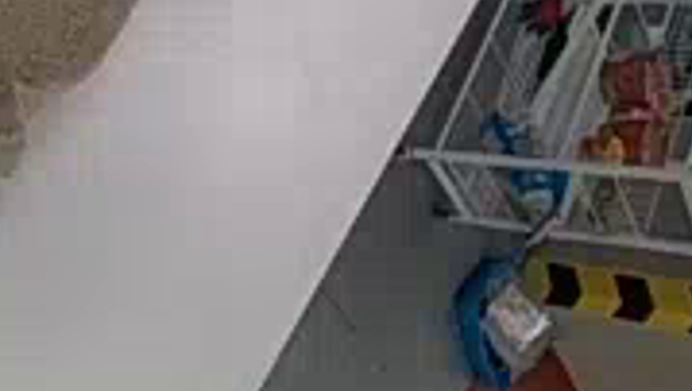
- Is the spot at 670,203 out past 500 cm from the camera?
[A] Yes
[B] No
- [B] No
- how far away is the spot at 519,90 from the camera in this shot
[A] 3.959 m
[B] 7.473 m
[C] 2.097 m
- [C] 2.097 m
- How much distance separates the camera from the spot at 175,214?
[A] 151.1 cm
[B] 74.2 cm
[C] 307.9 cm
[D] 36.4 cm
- [D] 36.4 cm
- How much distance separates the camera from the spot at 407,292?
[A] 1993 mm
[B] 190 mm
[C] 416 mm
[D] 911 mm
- [A] 1993 mm
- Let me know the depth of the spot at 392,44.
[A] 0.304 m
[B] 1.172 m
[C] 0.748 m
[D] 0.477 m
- [D] 0.477 m
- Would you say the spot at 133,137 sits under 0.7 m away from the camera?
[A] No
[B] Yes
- [B] Yes
